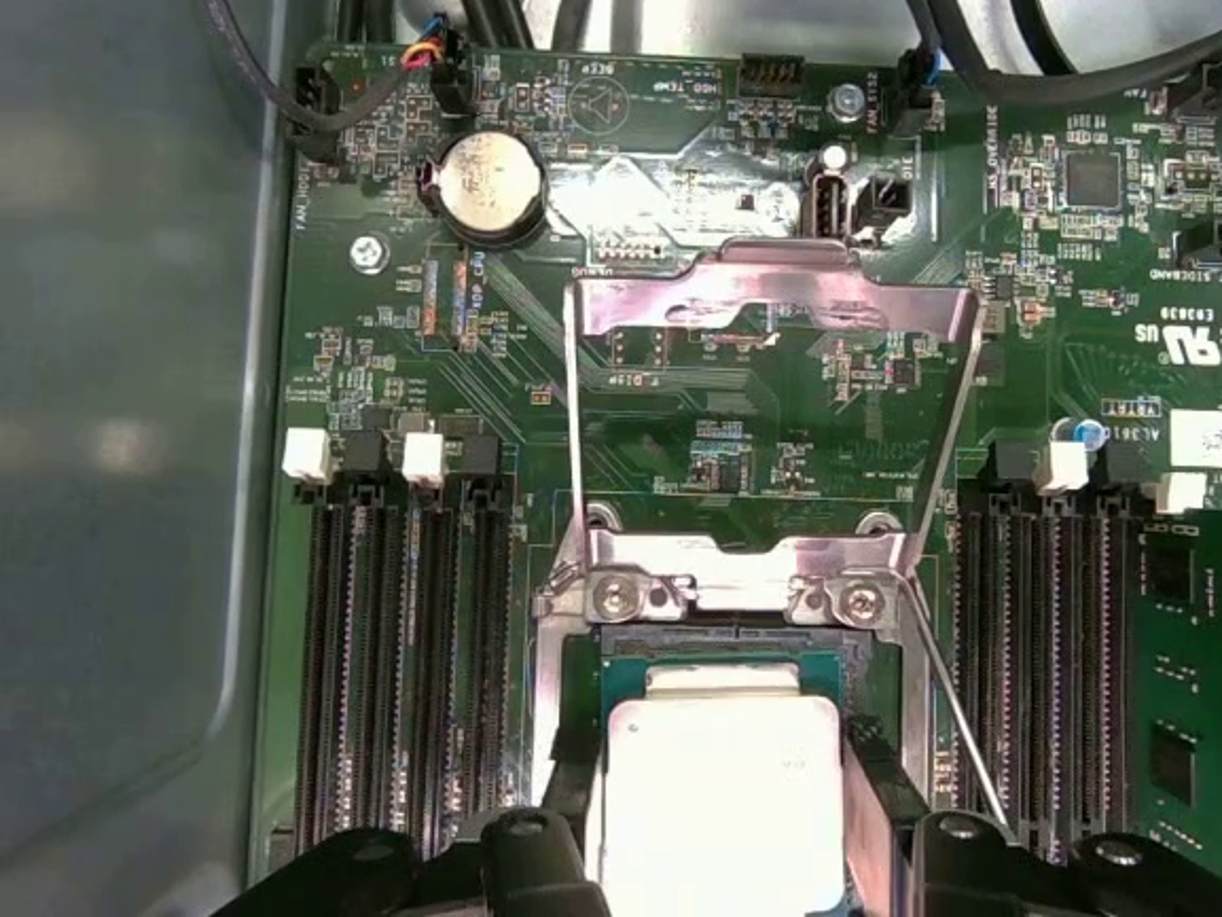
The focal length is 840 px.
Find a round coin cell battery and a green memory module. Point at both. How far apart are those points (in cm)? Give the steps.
Round coin cell battery: at (490, 183), depth: about 16.3 cm
Green memory module: at (1187, 682), depth: about 14.5 cm
Offset across the image: about 15.5 cm
Depth offset = 16.3 - 14.5 = 1.8 cm
Straight-line distance = sqrt(offset across the image^2 + depth offset^2) = sqrt(15.5^2 + 1.8^2) = 15.6 cm
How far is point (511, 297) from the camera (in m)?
0.17
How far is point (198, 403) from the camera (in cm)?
14.0
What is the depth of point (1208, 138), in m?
0.17
